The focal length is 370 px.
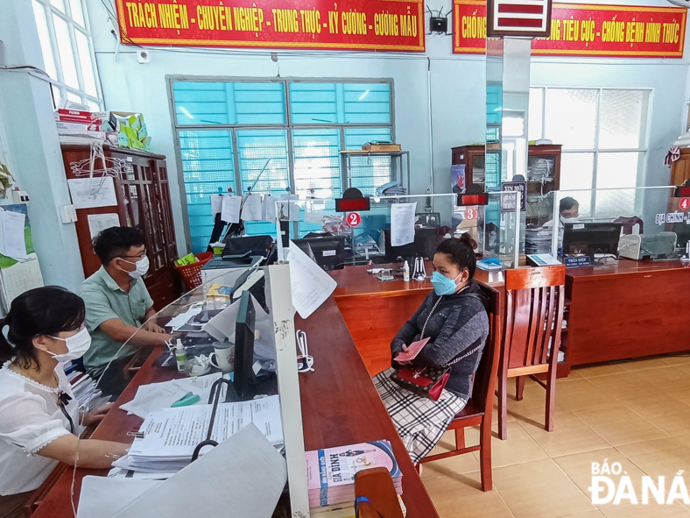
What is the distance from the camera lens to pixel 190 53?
4.18 meters

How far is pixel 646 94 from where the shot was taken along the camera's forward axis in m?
5.67

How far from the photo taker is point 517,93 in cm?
280

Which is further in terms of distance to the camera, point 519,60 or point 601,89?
point 601,89

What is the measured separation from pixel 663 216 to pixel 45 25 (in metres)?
5.22

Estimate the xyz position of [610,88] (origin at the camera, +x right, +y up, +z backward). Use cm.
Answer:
(381, 245, -551)

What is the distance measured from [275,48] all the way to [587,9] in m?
4.19

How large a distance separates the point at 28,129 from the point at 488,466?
2.99m

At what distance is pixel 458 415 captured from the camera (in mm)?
1587

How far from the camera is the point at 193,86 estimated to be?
429cm

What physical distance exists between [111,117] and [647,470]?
4.35 meters

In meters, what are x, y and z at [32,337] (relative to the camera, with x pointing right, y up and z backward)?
(-0.81, -0.20, -0.91)

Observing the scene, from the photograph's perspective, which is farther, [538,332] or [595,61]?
[595,61]

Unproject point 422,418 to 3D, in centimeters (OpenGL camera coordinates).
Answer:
(31, -64, -150)

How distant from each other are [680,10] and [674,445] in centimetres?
634

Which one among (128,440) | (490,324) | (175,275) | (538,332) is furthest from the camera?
(175,275)

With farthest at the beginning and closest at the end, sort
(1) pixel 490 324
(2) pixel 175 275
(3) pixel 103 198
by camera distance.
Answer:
(2) pixel 175 275, (3) pixel 103 198, (1) pixel 490 324

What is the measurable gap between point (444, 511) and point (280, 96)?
14.7 feet

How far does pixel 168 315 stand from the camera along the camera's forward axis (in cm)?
96

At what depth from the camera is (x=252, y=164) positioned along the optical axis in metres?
4.64

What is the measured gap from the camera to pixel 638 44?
17.7 ft

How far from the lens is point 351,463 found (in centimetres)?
82

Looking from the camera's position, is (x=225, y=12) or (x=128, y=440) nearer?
(x=128, y=440)
